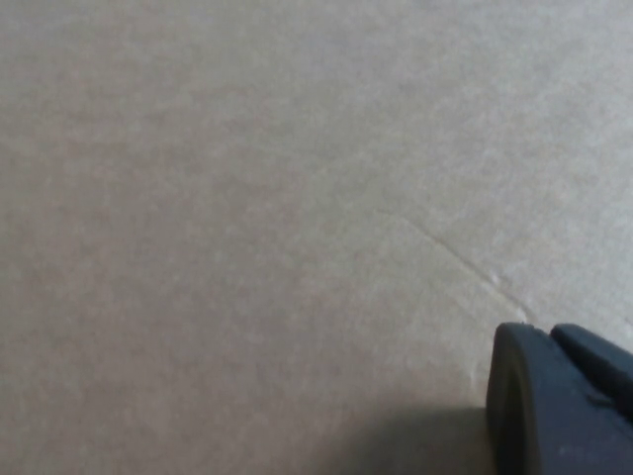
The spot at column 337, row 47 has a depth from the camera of 21.2 cm.
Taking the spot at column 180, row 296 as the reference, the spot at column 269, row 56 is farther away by 5.7 cm.
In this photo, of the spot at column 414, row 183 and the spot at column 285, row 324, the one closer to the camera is the spot at column 285, row 324.
